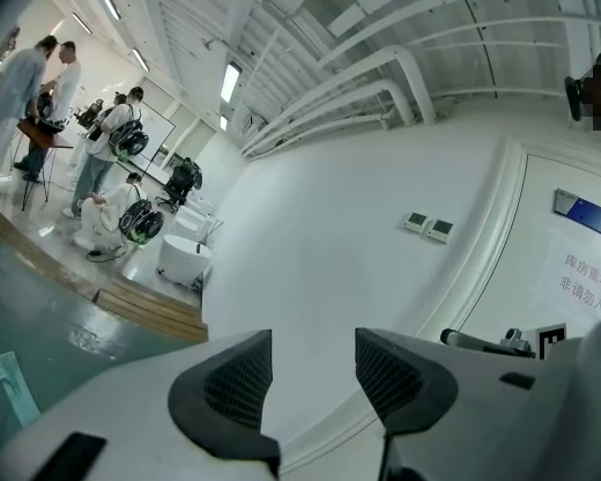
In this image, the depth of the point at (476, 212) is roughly 45.3 cm.
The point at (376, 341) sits 7.3 cm from the camera.
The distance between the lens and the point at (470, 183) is 51.2 cm.
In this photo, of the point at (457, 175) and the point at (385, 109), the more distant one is the point at (385, 109).
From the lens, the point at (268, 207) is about 193.2 cm away.
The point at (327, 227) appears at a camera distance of 102.6 cm.
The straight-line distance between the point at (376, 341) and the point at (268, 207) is 194.6 cm.
